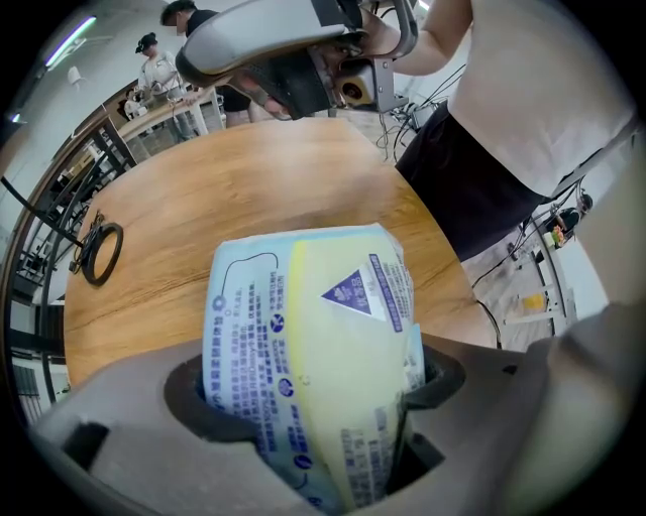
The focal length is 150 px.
The depth offset of the point at column 270, row 156 relative to the point at column 437, row 255 is 4.1 centimetres.
The depth offset of the point at column 291, row 174 relative to the table at column 222, row 197 is 3.8 centimetres.
The point at column 305, row 172 has a depth from the camera of 26.8 centimetres.
Straight-line distance, the point at column 437, row 255 to the table at column 222, row 197: 39.3 centimetres.
The segment joining the point at column 273, row 179 and the point at column 338, row 210 has a length of 13.3 centimetres.
The z-distance from the camera to the point at column 338, row 210 is 24.2 centimetres.
